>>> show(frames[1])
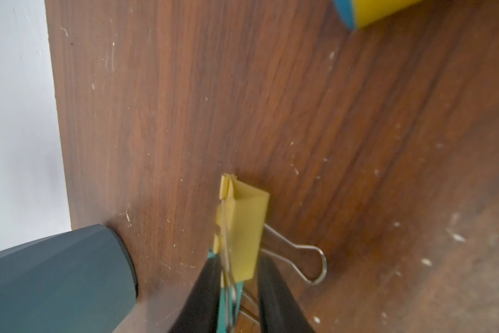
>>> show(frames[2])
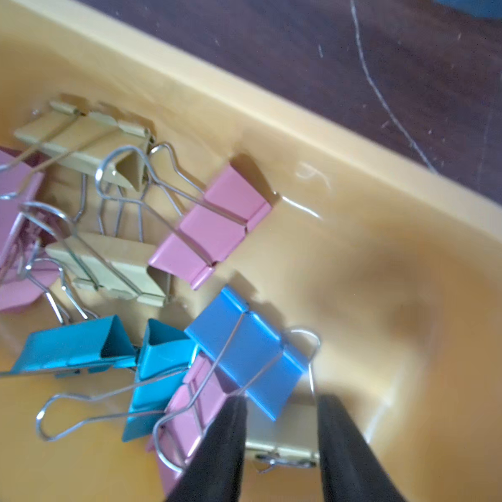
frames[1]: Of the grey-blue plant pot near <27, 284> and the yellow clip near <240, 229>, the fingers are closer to the yellow clip.
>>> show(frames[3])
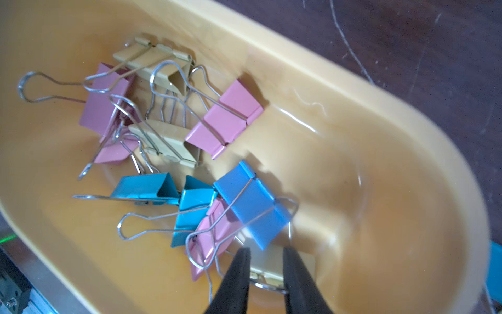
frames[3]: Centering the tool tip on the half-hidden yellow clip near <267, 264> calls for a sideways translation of 0.5 centimeters right.
